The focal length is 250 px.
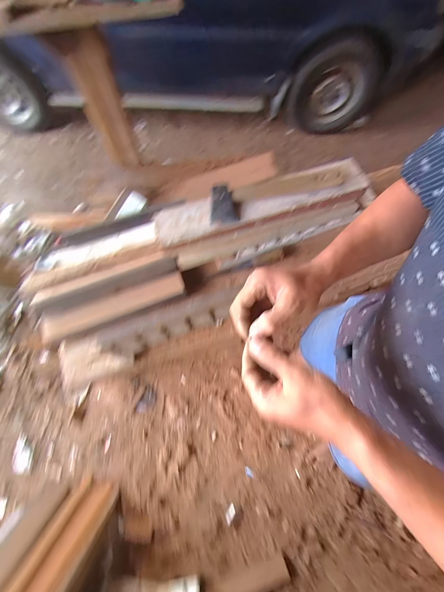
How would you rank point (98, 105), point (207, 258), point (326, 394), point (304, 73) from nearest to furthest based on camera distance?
point (326, 394), point (207, 258), point (98, 105), point (304, 73)

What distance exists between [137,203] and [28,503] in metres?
1.333

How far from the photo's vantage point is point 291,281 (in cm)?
29.5

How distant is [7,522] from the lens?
3.261ft

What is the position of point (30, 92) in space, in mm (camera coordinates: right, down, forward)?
(-1419, -1510, 1847)

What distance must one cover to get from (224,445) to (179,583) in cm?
47.4

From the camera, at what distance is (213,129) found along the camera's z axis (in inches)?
76.64

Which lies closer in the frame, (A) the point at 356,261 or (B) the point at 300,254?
(A) the point at 356,261

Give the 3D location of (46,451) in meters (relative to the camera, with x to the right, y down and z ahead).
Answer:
(-0.843, 0.749, 1.198)

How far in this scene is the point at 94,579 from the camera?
38.51 inches

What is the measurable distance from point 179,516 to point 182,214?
4.037ft

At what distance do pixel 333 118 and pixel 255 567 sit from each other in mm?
2694

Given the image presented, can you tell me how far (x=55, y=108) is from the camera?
78.14 inches

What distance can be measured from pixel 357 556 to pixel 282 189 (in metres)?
1.465

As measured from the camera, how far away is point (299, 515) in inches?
43.23

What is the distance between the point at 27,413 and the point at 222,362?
101.2cm

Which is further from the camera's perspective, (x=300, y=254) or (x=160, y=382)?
(x=160, y=382)

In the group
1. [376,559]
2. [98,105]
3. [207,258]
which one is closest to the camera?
[207,258]

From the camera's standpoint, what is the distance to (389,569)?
1.006 metres

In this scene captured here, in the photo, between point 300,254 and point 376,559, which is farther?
point 376,559

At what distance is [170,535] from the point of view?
104.0 cm

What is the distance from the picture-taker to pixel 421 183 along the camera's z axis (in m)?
0.325

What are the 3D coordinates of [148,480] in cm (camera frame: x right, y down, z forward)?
(-33.0, 82.5, 111.8)
